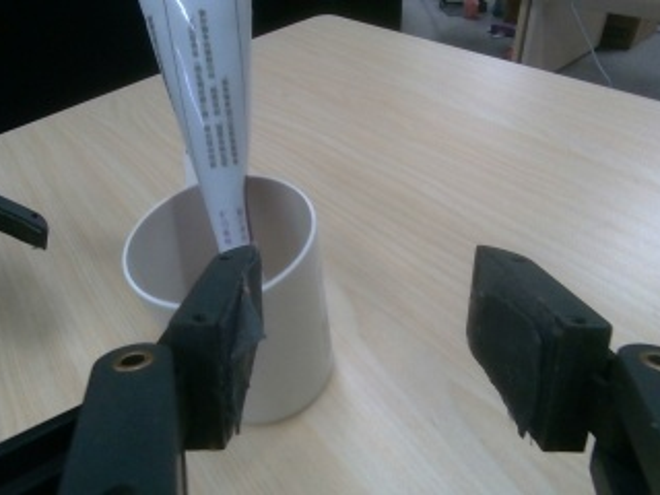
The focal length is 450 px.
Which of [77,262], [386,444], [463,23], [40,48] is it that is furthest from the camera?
[463,23]

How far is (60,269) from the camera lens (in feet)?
1.041

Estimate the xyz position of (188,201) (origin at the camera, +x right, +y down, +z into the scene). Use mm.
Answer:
(-63, -21, 200)

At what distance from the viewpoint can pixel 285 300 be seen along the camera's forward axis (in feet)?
0.535

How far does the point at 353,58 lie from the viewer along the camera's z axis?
530 millimetres

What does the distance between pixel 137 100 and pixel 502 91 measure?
1.302ft

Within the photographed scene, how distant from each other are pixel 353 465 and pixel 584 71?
6.975 ft

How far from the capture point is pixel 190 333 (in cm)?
6.9

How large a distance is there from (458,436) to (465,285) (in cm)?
9.2

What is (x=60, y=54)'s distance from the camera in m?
0.564

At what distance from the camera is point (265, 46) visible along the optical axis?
1.928 feet

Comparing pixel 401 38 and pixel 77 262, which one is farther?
pixel 401 38

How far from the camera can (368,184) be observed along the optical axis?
35.1cm

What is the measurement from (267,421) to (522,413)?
161mm

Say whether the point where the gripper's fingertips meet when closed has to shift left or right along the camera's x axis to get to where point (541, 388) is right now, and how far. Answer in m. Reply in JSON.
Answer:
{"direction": "right", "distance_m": 0.027}

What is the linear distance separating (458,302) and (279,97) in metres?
0.315

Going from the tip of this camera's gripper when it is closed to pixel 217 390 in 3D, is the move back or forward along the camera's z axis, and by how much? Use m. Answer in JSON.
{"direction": "back", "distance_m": 0.042}

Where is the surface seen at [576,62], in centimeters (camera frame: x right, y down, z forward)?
(105.2, -78.9, 191.2)

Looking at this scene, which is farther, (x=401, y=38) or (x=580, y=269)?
(x=401, y=38)

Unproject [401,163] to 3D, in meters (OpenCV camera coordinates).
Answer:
(0.058, -0.068, 0.367)

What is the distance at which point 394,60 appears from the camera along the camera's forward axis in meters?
0.515

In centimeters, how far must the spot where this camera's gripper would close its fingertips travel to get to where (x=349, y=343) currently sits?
14.4

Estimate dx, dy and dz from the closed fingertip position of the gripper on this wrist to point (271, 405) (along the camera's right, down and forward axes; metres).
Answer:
(-0.035, 0.066, 0.093)

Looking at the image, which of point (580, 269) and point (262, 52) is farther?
point (262, 52)

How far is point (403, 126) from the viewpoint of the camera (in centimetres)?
40.8

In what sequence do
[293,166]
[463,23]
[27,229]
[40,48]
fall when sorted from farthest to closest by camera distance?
[463,23]
[40,48]
[293,166]
[27,229]

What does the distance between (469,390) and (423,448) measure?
1.48 inches
